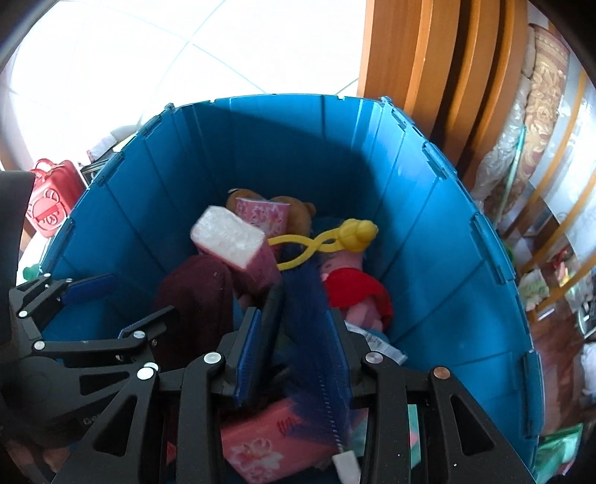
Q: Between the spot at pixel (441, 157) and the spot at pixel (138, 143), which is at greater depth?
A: The spot at pixel (138, 143)
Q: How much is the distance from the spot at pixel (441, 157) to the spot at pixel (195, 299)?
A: About 26.8 cm
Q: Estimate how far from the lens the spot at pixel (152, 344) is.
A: About 10.9 cm
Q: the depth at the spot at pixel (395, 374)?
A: About 6.5 cm
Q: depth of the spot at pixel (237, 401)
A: About 6.1 cm
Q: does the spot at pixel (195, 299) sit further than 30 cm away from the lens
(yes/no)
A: No
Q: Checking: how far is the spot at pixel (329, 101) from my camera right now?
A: About 33.2 cm
